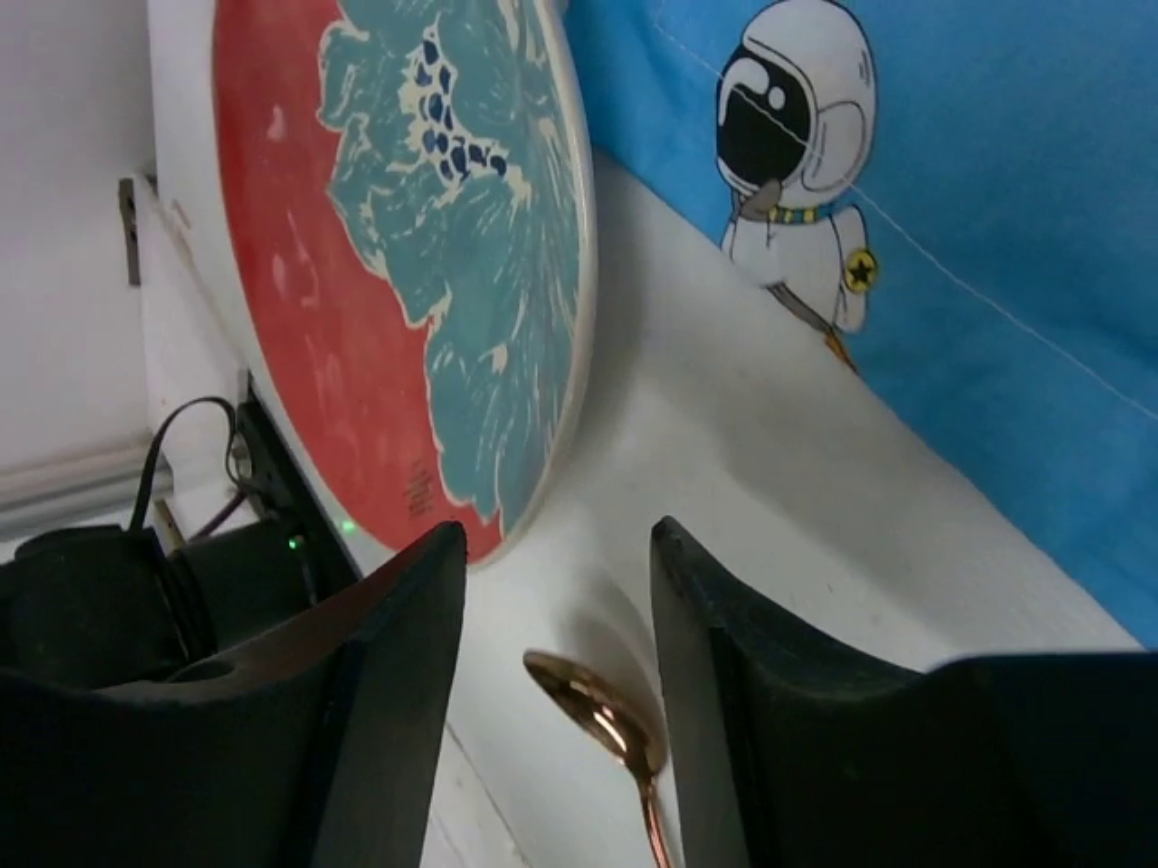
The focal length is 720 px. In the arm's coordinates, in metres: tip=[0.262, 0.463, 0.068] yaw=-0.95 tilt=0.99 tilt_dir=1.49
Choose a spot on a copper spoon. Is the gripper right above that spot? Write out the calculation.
Copper spoon: pixel (592, 704)
Spot straight below the gripper: (678, 487)
Gap right in the picture ≈ -0.021 m
Gap up in the picture ≈ -0.069 m
Picture right, in the arm's axes = (cos(yaw), sin(yaw)) = (cos(-0.95), sin(-0.95)) = (0.582, -0.813)
Picture up, in the arm's axes = (-sin(yaw), cos(yaw)) = (0.813, 0.582)
Move = gap right × picture right + gap up × picture up = -0.021 × (0.582, -0.813) + (-0.069) × (0.813, 0.582) = (-0.068, -0.023) m
New position = tip + move = (0.262, 0.463) + (-0.068, -0.023) = (0.194, 0.440) m
Length of the move = √((-0.068)² + (-0.023)²) = 0.072 m
Lined up (within 0.02 m)? 0.072 ≥ 0.02, so no
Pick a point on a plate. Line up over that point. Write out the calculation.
Plate: pixel (404, 152)
Spot straight below the gripper: (678, 487)
Gap right in the picture ≈ -0.092 m
Gap up in the picture ≈ 0.081 m
Picture right, in the arm's axes = (cos(yaw), sin(yaw)) = (cos(-0.95), sin(-0.95)) = (0.582, -0.813)
Picture up, in the arm's axes = (-sin(yaw), cos(yaw)) = (0.813, 0.582)
Move = gap right × picture right + gap up × picture up = -0.092 × (0.582, -0.813) + 0.081 × (0.813, 0.582) = (0.012, 0.122) m
New position = tip + move = (0.262, 0.463) + (0.012, 0.122) = (0.274, 0.585) m
Length of the move = √(0.012² + 0.122²) = 0.123 m
Lined up before moving (within 0.02 m)? 0.123 ≥ 0.02, so no
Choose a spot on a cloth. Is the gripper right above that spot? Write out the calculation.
Cloth: pixel (930, 172)
Spot straight below the gripper: (678, 487)
Gap right in the picture ≈ 0.054 m
Gap up in the picture ≈ 0.068 m
Picture right, in the arm's axes = (cos(yaw), sin(yaw)) = (cos(-0.95), sin(-0.95)) = (0.582, -0.813)
Picture up, in the arm's axes = (-sin(yaw), cos(yaw)) = (0.813, 0.582)
Move = gap right × picture right + gap up × picture up = 0.054 × (0.582, -0.813) + 0.068 × (0.813, 0.582) = (0.087, -0.004) m
New position = tip + move = (0.262, 0.463) + (0.087, -0.004) = (0.349, 0.459) m
Length of the move = √(0.087² + (-0.004)²) = 0.087 m
Lined up (within 0.02 m)? 0.087 ≥ 0.02, so no
